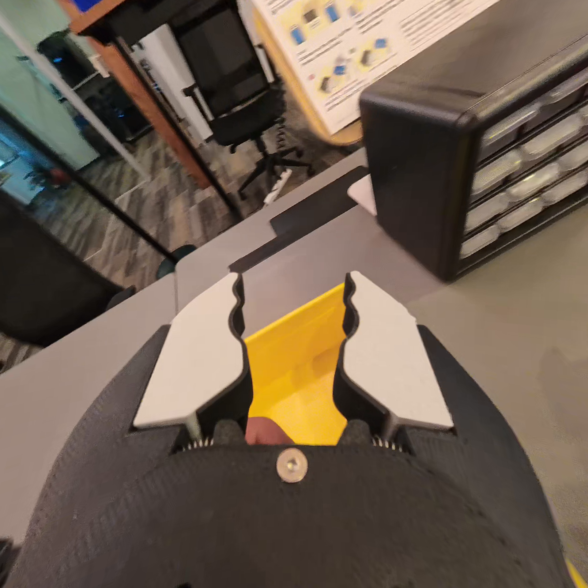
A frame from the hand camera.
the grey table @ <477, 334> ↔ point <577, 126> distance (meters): 0.217
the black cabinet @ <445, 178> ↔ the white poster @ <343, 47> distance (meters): 0.256
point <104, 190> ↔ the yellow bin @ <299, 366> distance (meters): 5.239
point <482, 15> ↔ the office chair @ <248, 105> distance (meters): 1.826
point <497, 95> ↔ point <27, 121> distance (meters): 6.860
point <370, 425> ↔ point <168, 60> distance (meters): 4.075
